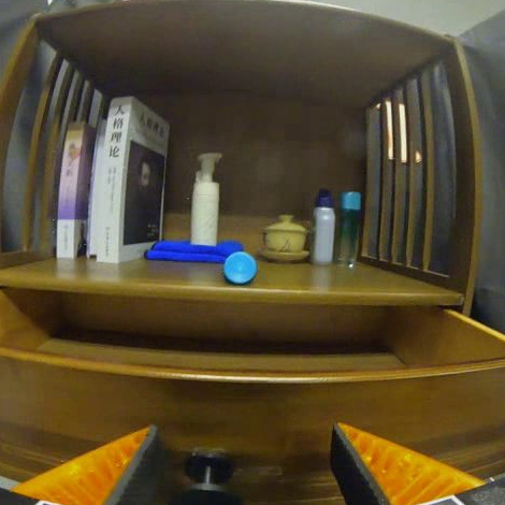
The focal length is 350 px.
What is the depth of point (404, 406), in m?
0.15
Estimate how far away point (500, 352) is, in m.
0.24
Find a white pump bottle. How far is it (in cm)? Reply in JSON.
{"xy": [206, 187], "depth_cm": 54.2}
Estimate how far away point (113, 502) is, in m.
0.08
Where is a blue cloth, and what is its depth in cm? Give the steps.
Position in the image: (173, 249)
Edges: (147, 251), (236, 251)
Size in the image = 236 - 147 = 89 px
Actual size: about 13.3 cm
Depth = focal length * actual size / size in the image = 350 * 13.3 / 89 = 52.3 cm
